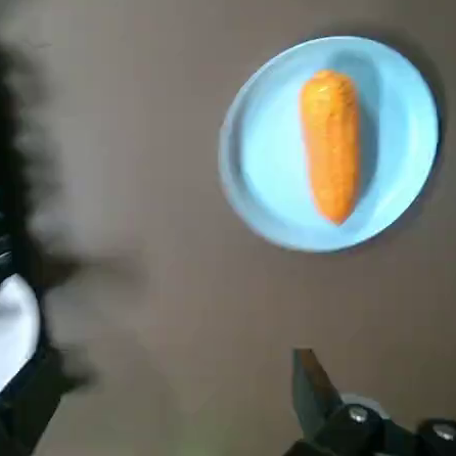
Question: Estimate the sideways and vertical offset of the orange corn cob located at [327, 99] from the gripper's line of sight. A rough figure will do. Reply in plain English.
Answer: That's 11 cm right and 12 cm up.

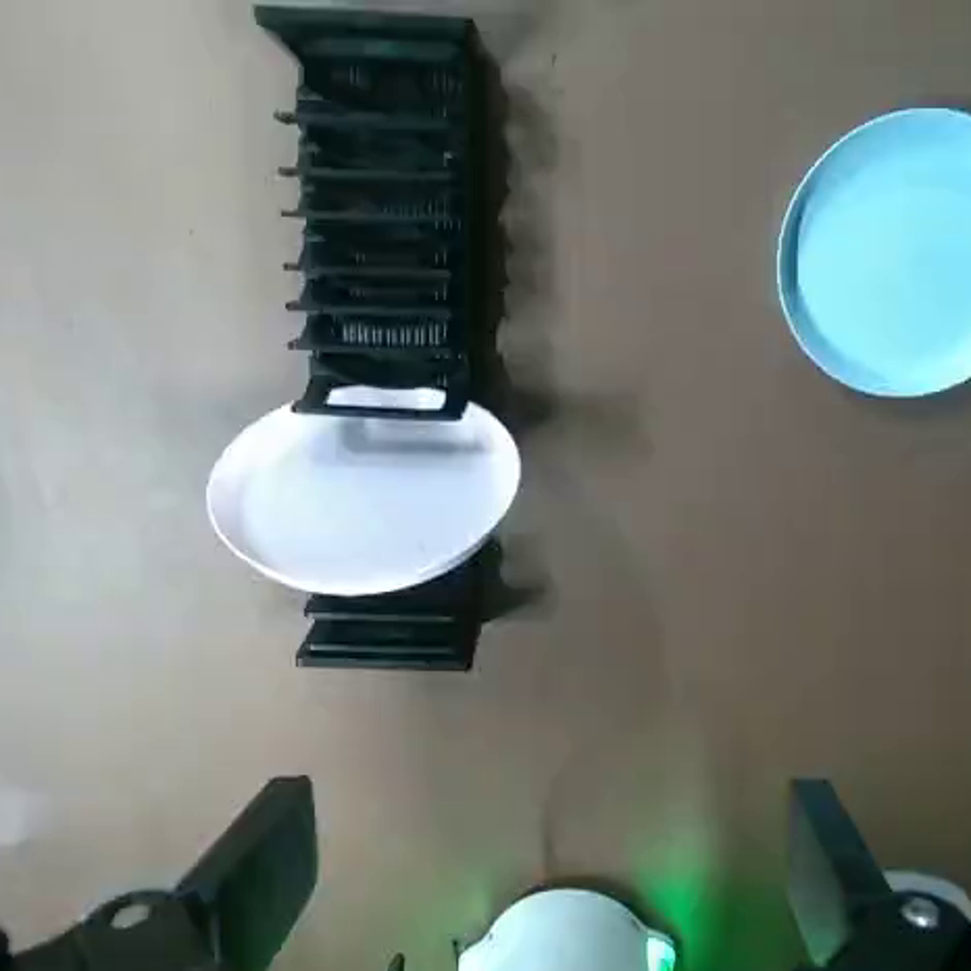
Question: Estimate the sideways and vertical offset of the dish rack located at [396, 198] from the gripper's line of sight. A rough figure will do. Reply in plain English.
Answer: That's 12 cm left and 20 cm up.

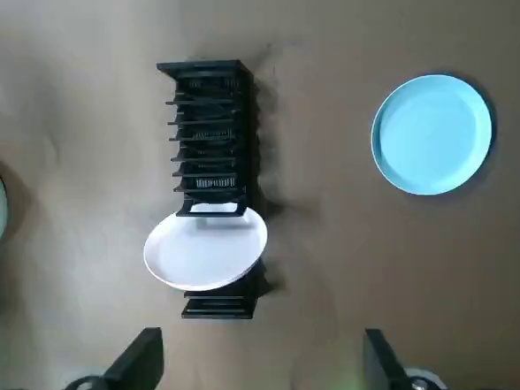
Question: Estimate the sideways and vertical offset of the dish rack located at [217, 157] from the gripper's line of sight. A rough figure will do. Reply in plain English.
Answer: That's 10 cm left and 9 cm up.

